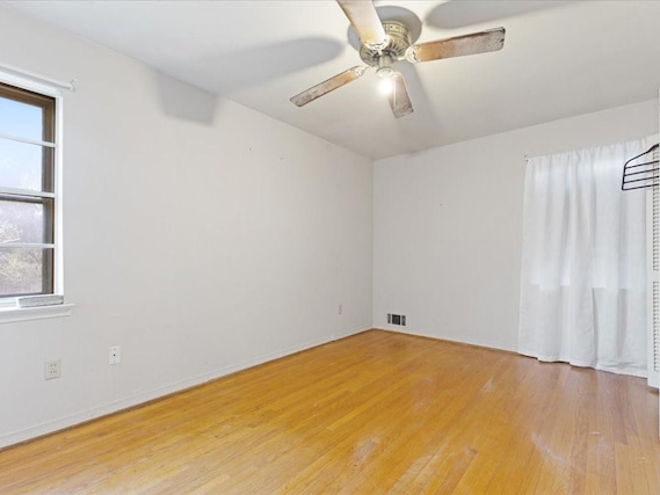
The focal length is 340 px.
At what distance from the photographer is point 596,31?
2.10 m

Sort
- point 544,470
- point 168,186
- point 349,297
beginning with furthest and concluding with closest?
point 349,297 → point 168,186 → point 544,470

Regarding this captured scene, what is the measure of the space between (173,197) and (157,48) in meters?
1.03

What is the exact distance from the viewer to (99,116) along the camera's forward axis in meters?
2.32

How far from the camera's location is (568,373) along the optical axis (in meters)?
3.07

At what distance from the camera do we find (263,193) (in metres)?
3.42

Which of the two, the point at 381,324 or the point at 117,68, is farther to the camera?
the point at 381,324

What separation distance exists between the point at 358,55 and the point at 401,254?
2.87 meters

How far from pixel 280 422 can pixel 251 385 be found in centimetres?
70

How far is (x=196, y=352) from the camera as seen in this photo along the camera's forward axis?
9.34 feet

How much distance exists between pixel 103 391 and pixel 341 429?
63.5 inches

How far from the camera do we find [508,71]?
8.35ft

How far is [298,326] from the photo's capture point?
379cm

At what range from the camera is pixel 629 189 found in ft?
9.65

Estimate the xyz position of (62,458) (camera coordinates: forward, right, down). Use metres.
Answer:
(1.86, -1.43, 1.13)

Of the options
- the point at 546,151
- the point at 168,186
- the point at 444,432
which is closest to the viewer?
the point at 444,432

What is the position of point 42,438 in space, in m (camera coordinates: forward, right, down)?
(2.04, -1.68, 1.12)

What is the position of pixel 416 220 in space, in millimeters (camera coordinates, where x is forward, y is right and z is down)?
(4533, 1169, -356)

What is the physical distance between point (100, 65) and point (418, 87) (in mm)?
2319

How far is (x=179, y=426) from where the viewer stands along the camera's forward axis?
2183 millimetres

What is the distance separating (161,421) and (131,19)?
2.51 meters

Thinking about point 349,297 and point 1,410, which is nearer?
point 1,410

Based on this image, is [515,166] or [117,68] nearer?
[117,68]
